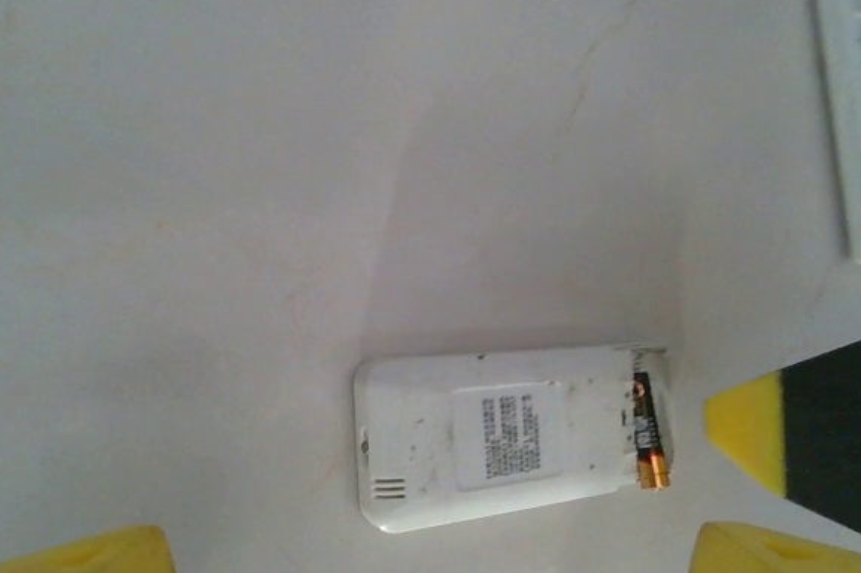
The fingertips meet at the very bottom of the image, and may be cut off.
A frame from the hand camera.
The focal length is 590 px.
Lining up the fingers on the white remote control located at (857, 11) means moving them 20.6 centimeters to the right and 9.1 centimeters up.
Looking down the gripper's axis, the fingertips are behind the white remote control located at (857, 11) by 25.2 centimeters.
